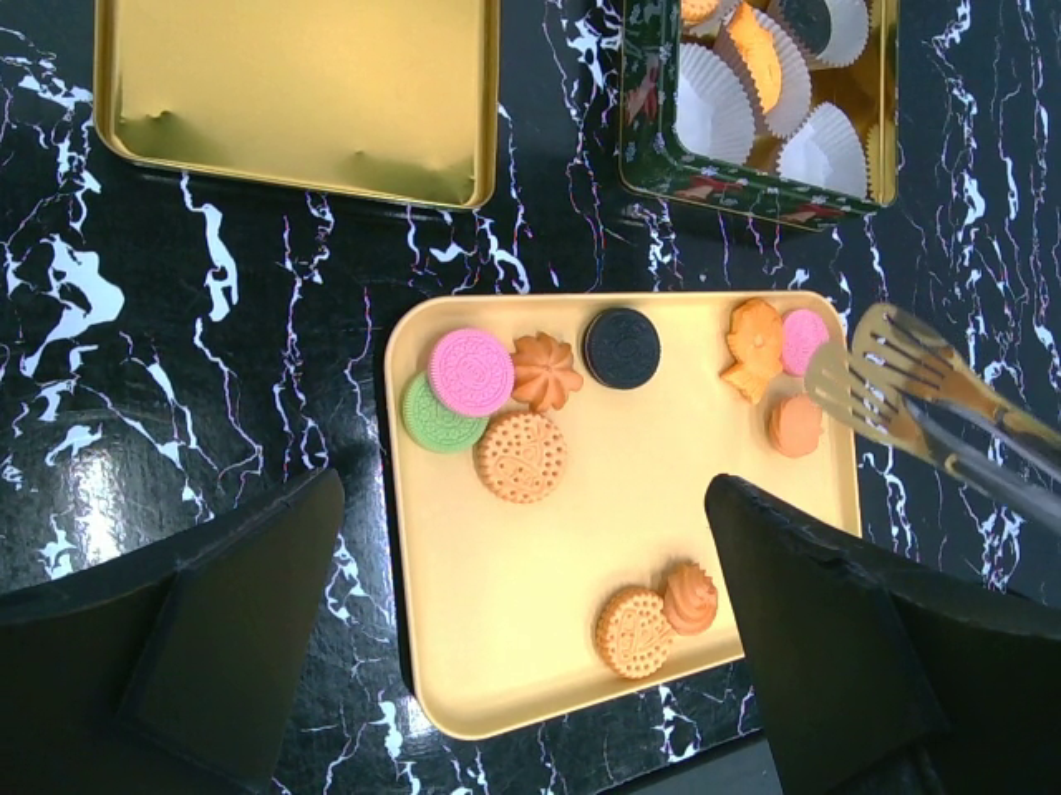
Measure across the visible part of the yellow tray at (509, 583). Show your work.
Physical size: about 22.0 cm
Opposite edges: (607, 296), (645, 686)
Size in pixels = sqrt((645 - 607)^2 + (686 - 296)^2) = 392 px
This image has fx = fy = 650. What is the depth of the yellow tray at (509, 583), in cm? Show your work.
Distance from the camera = focal length * physical size / size in pixels = 650 * 22.0 / 392 = 36.5 cm
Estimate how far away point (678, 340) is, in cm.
38.7
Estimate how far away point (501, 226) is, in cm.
34.6
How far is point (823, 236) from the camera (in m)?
0.443
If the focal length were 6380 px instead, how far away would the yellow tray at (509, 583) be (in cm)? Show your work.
Distance from the camera = focal length * physical size / size in pixels = 6380 * 22.0 / 392 = 358.1 cm
